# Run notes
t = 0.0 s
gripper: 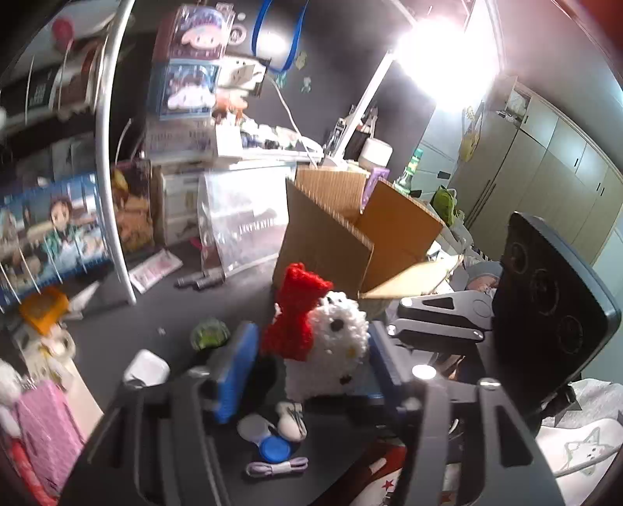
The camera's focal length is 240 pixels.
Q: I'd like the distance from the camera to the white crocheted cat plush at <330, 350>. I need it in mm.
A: 104 millimeters
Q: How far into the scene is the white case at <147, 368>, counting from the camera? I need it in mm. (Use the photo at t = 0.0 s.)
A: 190 millimeters
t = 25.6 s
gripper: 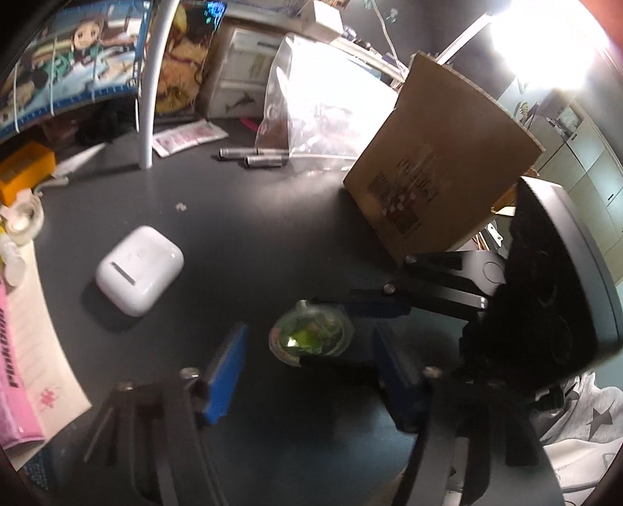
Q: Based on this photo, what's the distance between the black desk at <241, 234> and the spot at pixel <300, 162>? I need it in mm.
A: 119 millimeters
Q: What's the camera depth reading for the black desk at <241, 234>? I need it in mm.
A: 173 millimeters
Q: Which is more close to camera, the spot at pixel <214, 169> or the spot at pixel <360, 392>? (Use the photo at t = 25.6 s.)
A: the spot at pixel <360, 392>
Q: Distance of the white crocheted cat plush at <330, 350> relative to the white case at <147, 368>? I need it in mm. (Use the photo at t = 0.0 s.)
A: 210 millimeters
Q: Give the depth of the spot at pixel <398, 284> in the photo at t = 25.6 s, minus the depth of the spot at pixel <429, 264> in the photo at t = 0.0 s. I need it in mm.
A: -145 millimeters
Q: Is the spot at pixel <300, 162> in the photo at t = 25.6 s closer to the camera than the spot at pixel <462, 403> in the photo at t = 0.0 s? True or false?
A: false
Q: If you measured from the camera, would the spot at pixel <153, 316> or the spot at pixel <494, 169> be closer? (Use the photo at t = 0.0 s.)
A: the spot at pixel <153, 316>
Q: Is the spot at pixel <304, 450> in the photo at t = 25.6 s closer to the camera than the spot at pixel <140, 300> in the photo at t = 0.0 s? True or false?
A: true
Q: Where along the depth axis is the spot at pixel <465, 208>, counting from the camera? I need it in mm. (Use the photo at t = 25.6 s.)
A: 158 millimeters
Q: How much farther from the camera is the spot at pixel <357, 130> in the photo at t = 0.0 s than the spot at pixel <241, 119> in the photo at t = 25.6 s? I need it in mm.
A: 366 millimeters
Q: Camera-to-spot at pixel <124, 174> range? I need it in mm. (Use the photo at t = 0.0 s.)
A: 226 millimeters
